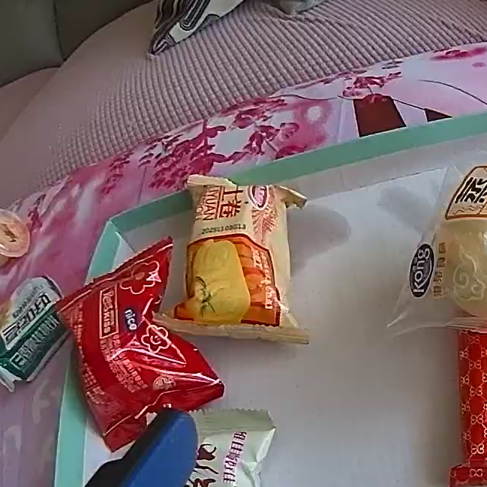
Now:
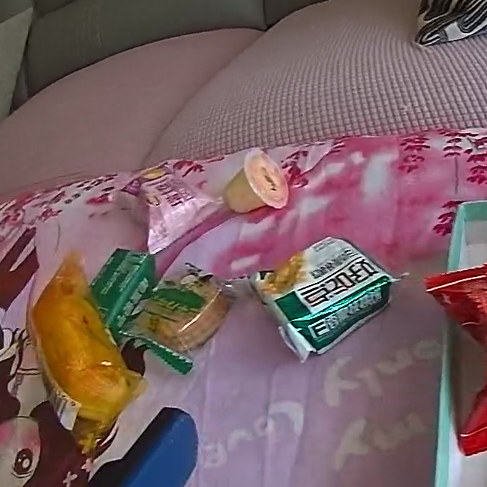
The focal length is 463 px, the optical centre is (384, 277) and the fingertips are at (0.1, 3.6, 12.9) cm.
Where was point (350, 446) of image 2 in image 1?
[46, 456]
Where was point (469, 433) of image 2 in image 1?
[105, 433]
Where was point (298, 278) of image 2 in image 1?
[5, 321]
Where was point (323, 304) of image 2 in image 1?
[14, 340]
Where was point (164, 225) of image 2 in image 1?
out of view
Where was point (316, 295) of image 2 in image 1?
[12, 334]
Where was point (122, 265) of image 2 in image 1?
out of view
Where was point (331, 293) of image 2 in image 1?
[20, 328]
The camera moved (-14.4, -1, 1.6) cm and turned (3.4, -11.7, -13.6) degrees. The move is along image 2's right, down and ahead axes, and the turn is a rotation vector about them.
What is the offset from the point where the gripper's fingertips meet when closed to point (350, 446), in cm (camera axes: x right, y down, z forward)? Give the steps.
In image 1: (46, 456)
Lens distortion: too large to triangulate
Depth ≈ 19.9 cm
Right of the camera ≈ -1.5 cm
Down from the camera ≈ 7.7 cm
From the fingertips = (right, down, depth) - fingertips = (-1.5, 7.7, 19.9) - (0.1, 3.6, 12.9) = (-1.6, 4.1, 7.0) cm
Would the fingertips close on that exact spot? no
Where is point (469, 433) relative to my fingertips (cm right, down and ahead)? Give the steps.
In image 1: (105, 433)
Lens distortion: too large to triangulate
Depth ≈ 18.4 cm
Right of the camera ≈ 3.6 cm
Down from the camera ≈ 6.5 cm
From the fingertips = (right, down, depth) - fingertips = (3.6, 6.5, 18.4) - (0.1, 3.6, 12.9) = (3.5, 2.9, 5.5) cm
Would the fingertips close on that exact spot? no
